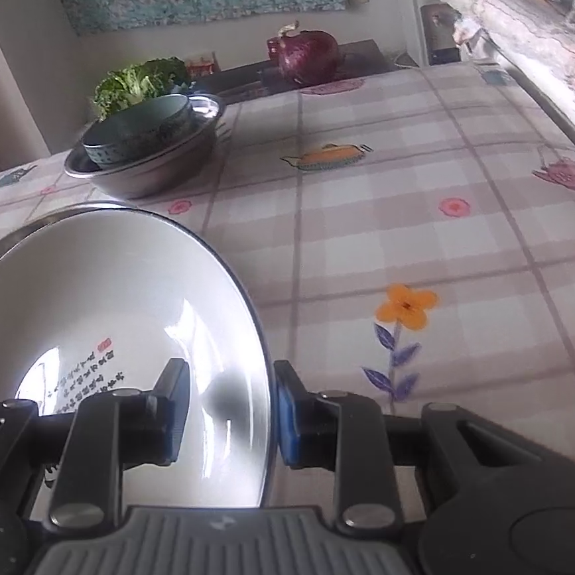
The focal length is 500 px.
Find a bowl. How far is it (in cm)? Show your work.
Location: (107, 148)
Edges: (86, 153), (190, 110)
Span in pixels = sqrt((190 - 86)**2 + (153 - 110)**2) = 113 px
Real span ~ 10.5 cm
Depth = focal length * real span / span in pixels = 500 * 10.5 / 113 = 46.5 cm
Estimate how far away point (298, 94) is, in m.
0.556
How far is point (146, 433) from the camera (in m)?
0.094
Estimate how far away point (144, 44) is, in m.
2.094
